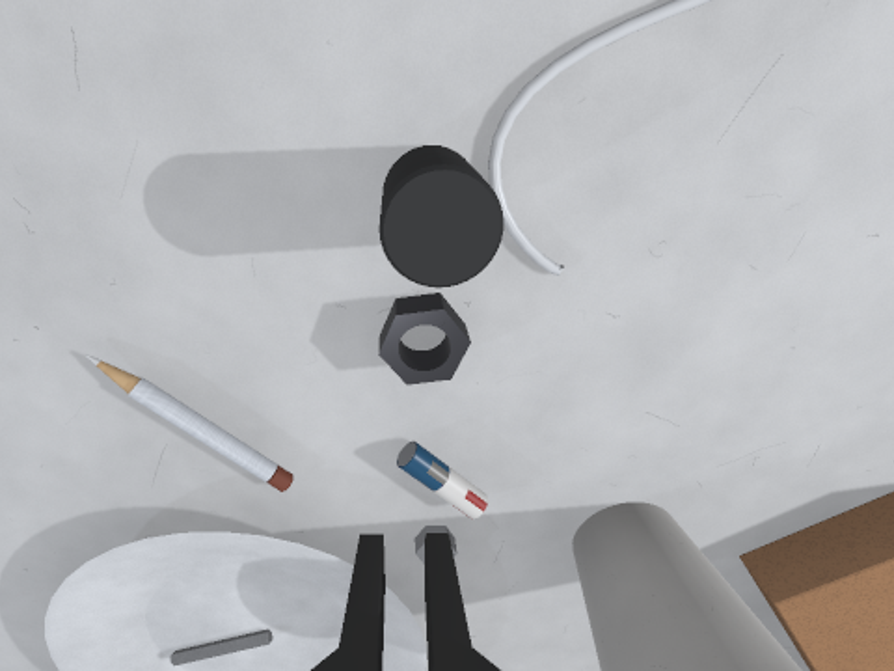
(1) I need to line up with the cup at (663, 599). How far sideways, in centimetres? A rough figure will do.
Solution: Roughly 11 cm to the right.
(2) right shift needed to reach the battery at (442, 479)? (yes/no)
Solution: yes
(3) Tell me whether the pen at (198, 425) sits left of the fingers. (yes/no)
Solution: yes
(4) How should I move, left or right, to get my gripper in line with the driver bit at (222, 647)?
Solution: For the driver bit at (222, 647), it's left.
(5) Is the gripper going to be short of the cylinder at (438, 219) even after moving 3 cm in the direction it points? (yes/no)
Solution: yes
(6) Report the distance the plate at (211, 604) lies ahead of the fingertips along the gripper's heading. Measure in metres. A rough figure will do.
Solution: That'd be 0.10 m.
